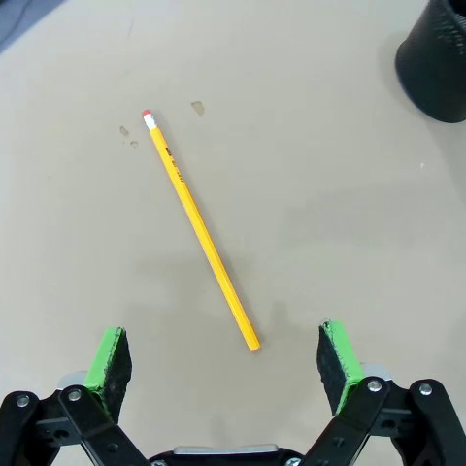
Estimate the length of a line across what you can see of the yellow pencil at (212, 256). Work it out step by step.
True size ≈ 18.9 cm
Opposite edges: (144, 110), (256, 349)
Size in the image = √((256 − 144)² + (349 − 110)²) = 264 px
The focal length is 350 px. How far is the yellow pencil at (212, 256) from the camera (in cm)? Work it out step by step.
Depth = focal length × true size ÷ size in the image = 350 × 18.9 ÷ 264 = 25.1 cm
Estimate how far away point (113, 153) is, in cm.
25.3
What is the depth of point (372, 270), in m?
0.226
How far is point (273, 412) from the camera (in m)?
0.231
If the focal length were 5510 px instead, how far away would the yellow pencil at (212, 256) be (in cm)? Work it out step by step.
Depth = focal length × true size ÷ size in the image = 5510 × 18.9 ÷ 264 = 394.5 cm
